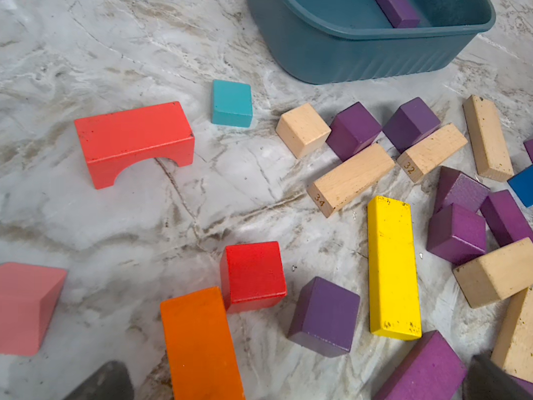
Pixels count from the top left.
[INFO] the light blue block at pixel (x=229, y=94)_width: 2.7 centimetres
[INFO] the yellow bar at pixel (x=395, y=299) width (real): 3.2 centimetres
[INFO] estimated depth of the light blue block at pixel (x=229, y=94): 24.2 centimetres
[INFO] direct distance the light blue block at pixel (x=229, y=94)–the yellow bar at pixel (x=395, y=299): 17.3 centimetres
